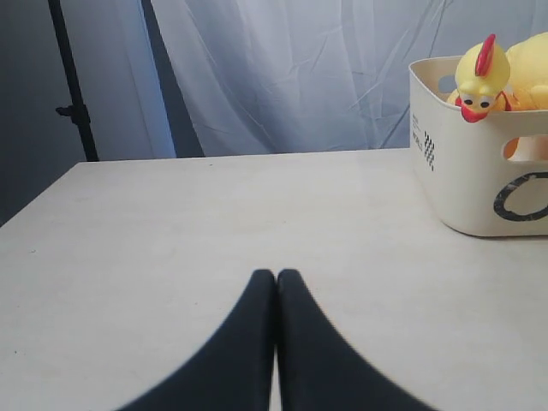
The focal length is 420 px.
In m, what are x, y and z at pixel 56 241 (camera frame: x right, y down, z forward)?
(-0.268, 0.068, 0.528)

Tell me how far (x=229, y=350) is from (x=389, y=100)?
0.787 metres

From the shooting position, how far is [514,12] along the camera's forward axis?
707 millimetres

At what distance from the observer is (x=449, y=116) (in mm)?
413

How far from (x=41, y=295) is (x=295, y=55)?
1.910 feet

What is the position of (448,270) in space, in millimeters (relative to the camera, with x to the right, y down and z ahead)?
(173, 83, 419)

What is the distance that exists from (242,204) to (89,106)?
0.701 meters

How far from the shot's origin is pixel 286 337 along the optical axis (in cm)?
8.5

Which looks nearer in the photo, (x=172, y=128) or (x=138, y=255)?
(x=138, y=255)

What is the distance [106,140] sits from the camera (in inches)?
44.34

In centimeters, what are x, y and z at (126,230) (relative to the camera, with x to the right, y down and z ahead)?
(-18.6, 5.7, 53.7)

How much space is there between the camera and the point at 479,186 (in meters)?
0.421

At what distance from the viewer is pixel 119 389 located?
1.086ft

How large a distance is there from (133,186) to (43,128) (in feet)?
2.052

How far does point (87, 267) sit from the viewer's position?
0.474 meters

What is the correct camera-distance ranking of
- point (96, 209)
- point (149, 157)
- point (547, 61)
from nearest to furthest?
point (547, 61), point (96, 209), point (149, 157)

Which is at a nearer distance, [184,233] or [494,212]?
[494,212]

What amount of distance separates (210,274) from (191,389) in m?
0.390

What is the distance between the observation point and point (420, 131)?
0.524m

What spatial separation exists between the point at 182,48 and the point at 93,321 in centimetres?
65.6

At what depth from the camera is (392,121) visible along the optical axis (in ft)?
2.707

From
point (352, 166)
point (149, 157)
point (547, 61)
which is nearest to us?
point (547, 61)
